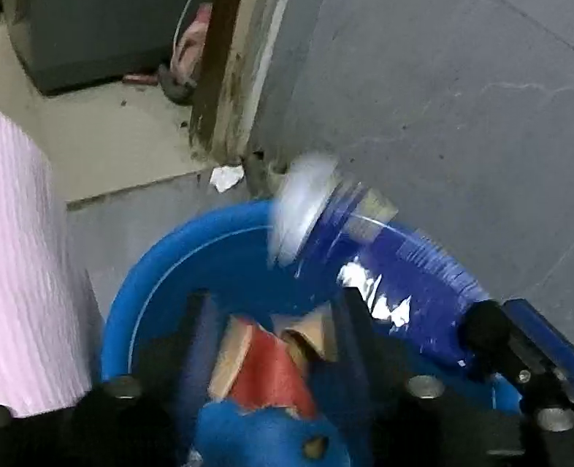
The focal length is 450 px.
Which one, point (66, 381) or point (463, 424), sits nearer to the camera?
point (463, 424)

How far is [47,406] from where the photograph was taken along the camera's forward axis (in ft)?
0.415

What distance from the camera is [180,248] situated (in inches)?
11.99

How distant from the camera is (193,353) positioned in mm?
98

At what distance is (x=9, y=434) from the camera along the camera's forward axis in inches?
2.58

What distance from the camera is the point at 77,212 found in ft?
2.642

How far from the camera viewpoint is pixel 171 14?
1004 mm

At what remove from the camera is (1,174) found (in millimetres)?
187

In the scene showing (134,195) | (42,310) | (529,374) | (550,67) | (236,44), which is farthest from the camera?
(134,195)

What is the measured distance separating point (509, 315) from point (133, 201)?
2.654 feet

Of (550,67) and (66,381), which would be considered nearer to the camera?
(66,381)

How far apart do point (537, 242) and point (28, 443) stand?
657mm

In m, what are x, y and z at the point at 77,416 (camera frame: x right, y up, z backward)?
(-0.037, -0.034, -0.071)

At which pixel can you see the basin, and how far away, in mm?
(150, 272), 283 mm

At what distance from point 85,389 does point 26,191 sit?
0.105 m

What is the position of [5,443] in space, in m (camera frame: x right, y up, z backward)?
(-0.050, -0.039, -0.063)

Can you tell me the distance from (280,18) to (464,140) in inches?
15.64

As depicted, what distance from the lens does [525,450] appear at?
69 millimetres
